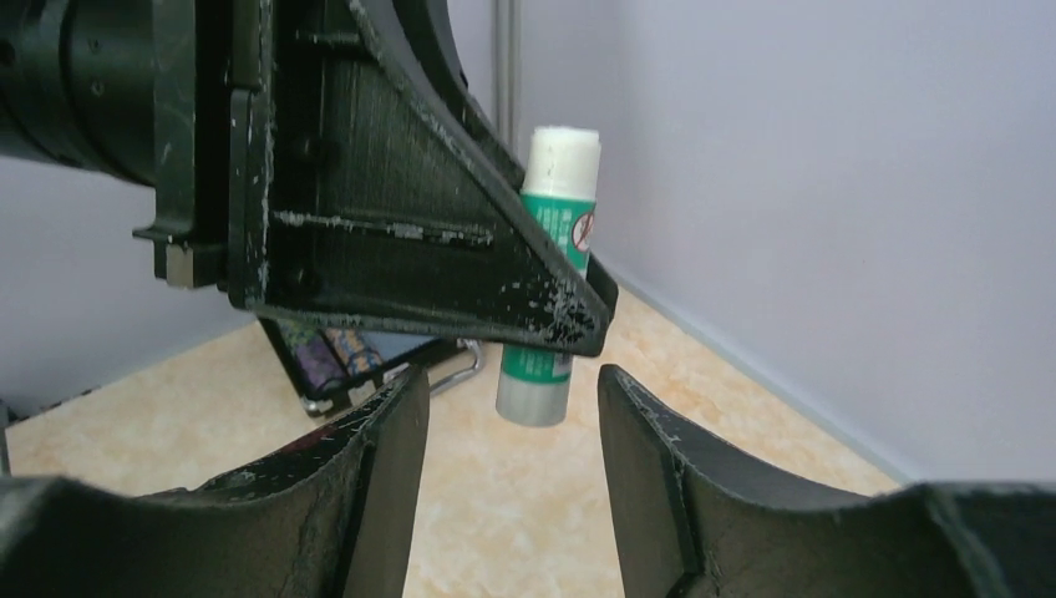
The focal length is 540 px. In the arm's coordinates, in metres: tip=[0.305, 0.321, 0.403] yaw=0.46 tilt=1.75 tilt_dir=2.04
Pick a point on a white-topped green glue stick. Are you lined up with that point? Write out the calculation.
White-topped green glue stick: pixel (559, 189)
Where the gripper would land if lowered vertically: (514, 377)
Gap right in the picture ≈ 0.009 m
Gap up in the picture ≈ 0.013 m
Picture right, in the arm's axes = (cos(yaw), sin(yaw)) = (cos(0.46), sin(0.46)) = (0.896, 0.444)
Picture up, in the arm's axes = (-sin(yaw), cos(yaw)) = (-0.444, 0.896)
Move = gap right * picture right + gap up * picture up = 0.009 * (0.896, 0.444) + 0.013 * (-0.444, 0.896) = (0.002, 0.016) m
Goal = tip + move = (0.305, 0.321) + (0.002, 0.016) = (0.307, 0.337) m
Distance to move = sqrt(0.002^2 + 0.016^2) = 0.016 m
Lined up (within 0.02 m)? 0.016 < 0.02, so yes
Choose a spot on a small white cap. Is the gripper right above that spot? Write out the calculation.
Small white cap: pixel (565, 148)
Where the gripper would land if lowered vertically: (514, 377)
Gap right in the picture ≈ 0.009 m
Gap up in the picture ≈ 0.019 m
Picture right, in the arm's axes = (cos(yaw), sin(yaw)) = (cos(0.46), sin(0.46)) = (0.896, 0.444)
Picture up, in the arm's axes = (-sin(yaw), cos(yaw)) = (-0.444, 0.896)
Move = gap right * picture right + gap up * picture up = 0.009 * (0.896, 0.444) + 0.019 * (-0.444, 0.896) = (0.000, 0.021) m
Goal = tip + move = (0.305, 0.321) + (0.000, 0.021) = (0.305, 0.342) m
Distance to move = sqrt(0.000^2 + 0.021^2) = 0.021 m
Lined up (within 0.02 m)? 0.021 >= 0.02, so no
